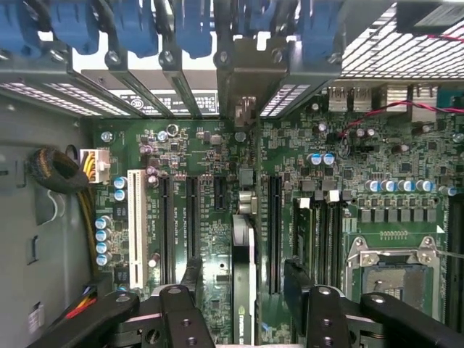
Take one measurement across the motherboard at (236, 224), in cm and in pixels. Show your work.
Real size ≈ 27.2 cm
Opposite edges: (97, 227), (448, 220)
Size in pixels = √((448 - 97)² + (227 - 220)²) = 351 px
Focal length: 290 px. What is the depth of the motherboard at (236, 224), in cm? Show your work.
Depth = focal length × real size / size in pixels = 290 × 27.2 / 351 = 22.5 cm
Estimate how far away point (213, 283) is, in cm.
22.0
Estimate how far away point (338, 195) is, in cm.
20.2
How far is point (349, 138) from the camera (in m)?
0.217
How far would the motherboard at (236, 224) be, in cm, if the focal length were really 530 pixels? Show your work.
Depth = focal length × real size / size in pixels = 530 × 27.2 / 351 = 41.1 cm
